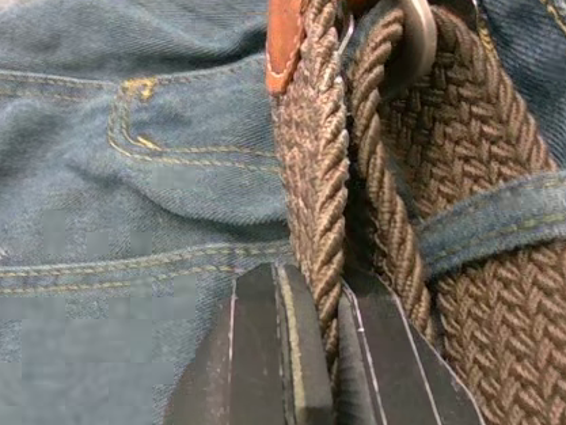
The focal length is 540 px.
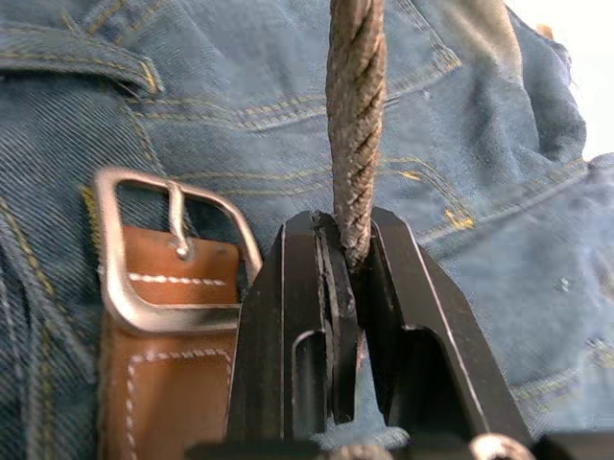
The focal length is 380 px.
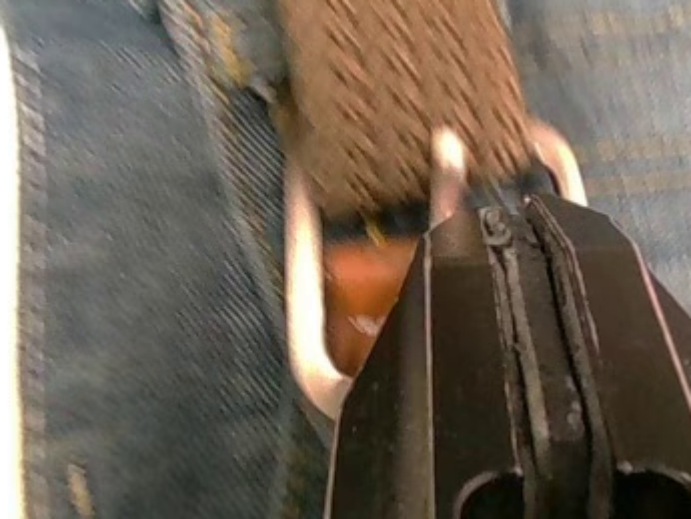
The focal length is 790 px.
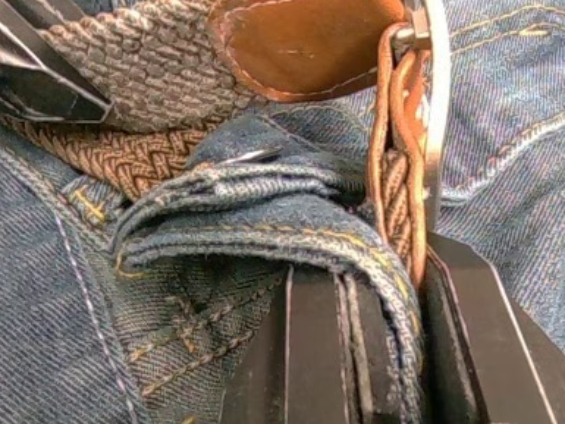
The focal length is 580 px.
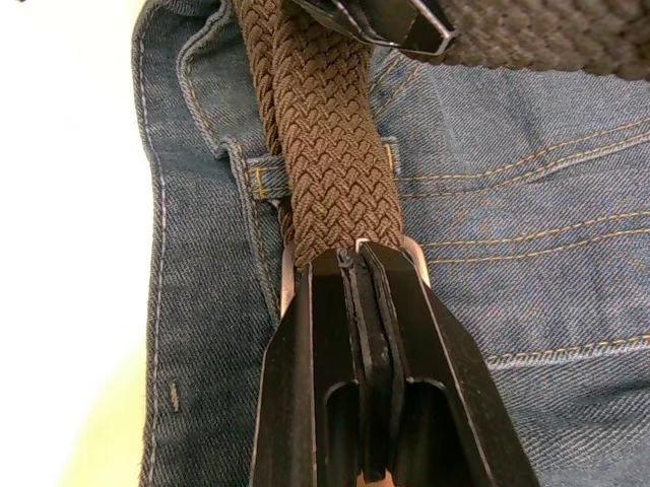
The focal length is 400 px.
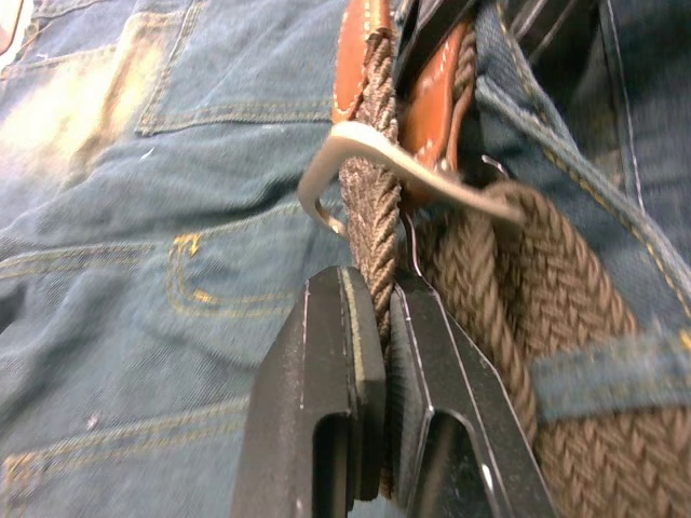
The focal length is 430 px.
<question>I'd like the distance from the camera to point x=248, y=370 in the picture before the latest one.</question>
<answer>roughly 11.1 cm</answer>
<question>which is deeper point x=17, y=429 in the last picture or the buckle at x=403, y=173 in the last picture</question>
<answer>point x=17, y=429 in the last picture</answer>
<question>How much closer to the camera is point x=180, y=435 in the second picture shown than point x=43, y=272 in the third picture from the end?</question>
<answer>4.6 cm</answer>
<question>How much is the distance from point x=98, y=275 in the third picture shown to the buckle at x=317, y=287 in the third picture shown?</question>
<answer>roughly 4.4 cm</answer>
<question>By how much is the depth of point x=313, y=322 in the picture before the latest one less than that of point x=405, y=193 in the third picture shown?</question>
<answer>3.7 cm</answer>
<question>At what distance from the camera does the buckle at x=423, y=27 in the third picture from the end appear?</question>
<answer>roughly 8.7 cm</answer>
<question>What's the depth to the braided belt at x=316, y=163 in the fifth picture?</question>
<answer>roughly 10.5 cm</answer>
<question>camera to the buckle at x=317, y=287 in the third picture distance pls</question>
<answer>roughly 10.1 cm</answer>
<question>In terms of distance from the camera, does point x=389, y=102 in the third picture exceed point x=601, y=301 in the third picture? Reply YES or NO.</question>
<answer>YES</answer>
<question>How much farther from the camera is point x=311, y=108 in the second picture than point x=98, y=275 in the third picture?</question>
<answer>3.9 cm</answer>
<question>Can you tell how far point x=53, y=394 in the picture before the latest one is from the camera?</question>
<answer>roughly 11.0 cm</answer>
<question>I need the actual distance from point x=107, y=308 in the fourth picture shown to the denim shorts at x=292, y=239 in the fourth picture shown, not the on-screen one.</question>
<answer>roughly 5.5 cm</answer>
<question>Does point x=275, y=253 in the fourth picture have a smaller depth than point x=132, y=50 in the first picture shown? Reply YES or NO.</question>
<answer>YES</answer>
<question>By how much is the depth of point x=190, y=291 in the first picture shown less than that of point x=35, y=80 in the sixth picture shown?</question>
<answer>20.4 cm</answer>
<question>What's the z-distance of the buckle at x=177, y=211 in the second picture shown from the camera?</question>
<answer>roughly 10.1 cm</answer>
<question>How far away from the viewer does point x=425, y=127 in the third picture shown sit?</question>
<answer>roughly 9.9 cm</answer>
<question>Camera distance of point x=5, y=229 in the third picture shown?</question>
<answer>roughly 13.0 cm</answer>
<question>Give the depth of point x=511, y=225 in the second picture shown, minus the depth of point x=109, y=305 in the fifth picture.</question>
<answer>7.2 cm</answer>
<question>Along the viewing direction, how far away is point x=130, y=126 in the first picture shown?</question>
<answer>roughly 21.0 cm</answer>
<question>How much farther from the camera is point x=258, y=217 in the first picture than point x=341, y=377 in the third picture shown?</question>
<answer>6.4 cm</answer>
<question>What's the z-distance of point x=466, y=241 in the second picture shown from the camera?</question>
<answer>roughly 17.0 cm</answer>
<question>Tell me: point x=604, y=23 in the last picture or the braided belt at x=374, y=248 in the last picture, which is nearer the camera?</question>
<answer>the braided belt at x=374, y=248 in the last picture</answer>
